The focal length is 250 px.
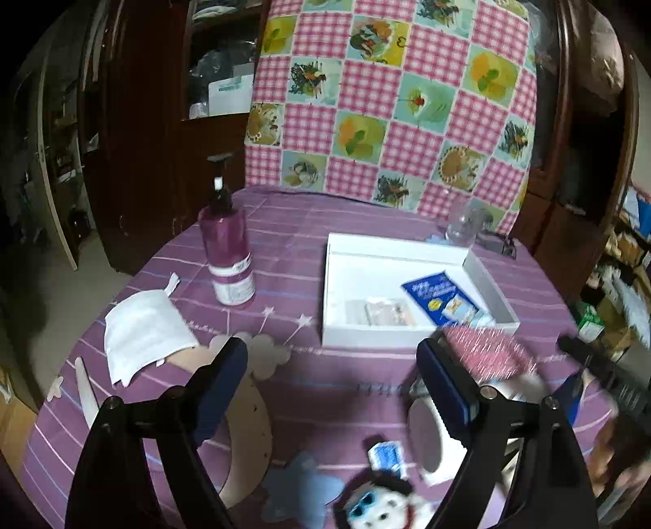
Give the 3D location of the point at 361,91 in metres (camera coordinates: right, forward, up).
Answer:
(0.067, 0.435, 0.393)

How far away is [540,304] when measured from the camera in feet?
1.18

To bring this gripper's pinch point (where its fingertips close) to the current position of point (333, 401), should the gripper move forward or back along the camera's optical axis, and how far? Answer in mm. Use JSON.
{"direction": "forward", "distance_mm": 95}

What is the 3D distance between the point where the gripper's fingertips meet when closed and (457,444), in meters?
0.14

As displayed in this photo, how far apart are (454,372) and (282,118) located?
619mm

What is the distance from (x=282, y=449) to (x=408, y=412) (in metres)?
0.13

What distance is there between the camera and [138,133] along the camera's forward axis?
23.11 inches

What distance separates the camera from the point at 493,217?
56.8cm

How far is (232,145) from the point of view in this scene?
59.6 cm

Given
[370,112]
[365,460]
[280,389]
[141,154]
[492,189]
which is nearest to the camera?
[365,460]

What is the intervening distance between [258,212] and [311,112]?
26.9 centimetres

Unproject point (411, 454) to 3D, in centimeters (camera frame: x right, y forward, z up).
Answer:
(7.5, 17.9, -17.0)

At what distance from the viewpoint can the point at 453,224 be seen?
49.2 centimetres

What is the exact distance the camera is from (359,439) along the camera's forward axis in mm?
193

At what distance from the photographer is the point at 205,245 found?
26.0 centimetres

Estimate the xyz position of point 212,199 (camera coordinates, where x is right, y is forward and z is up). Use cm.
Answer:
(-12.8, 23.9, 7.9)

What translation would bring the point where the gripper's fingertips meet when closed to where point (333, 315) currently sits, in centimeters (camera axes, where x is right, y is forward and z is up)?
(0.3, 18.6, -2.0)

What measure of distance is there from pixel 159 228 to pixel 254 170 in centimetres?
53.2

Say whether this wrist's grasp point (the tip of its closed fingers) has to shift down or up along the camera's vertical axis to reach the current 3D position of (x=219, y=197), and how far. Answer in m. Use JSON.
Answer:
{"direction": "up", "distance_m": 0.115}

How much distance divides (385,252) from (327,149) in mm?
312

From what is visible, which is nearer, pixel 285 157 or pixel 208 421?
pixel 208 421

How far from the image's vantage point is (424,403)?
17.8 centimetres

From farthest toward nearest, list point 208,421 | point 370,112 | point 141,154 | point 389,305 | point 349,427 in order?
point 141,154 → point 370,112 → point 389,305 → point 349,427 → point 208,421

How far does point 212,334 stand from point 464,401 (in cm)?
28.3

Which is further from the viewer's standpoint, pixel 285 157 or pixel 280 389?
pixel 285 157

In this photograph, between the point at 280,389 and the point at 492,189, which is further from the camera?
the point at 492,189

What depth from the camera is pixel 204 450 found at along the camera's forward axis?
16.5 cm
